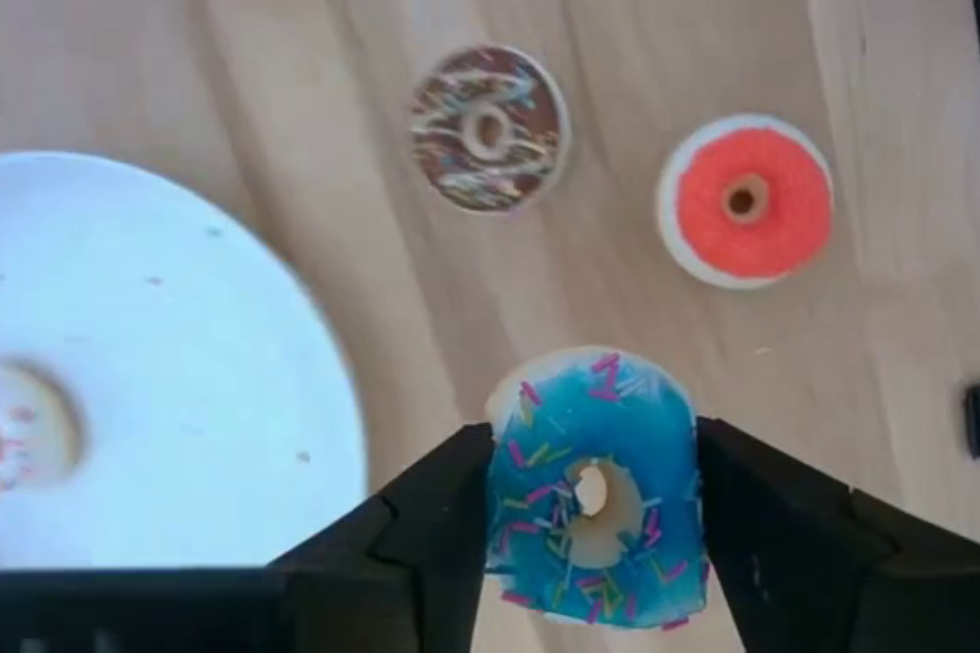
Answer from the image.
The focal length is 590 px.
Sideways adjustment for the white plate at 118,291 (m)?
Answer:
0.160 m left
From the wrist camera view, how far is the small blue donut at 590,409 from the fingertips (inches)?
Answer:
0.7 in
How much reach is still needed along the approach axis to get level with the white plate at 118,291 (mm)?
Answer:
106 mm
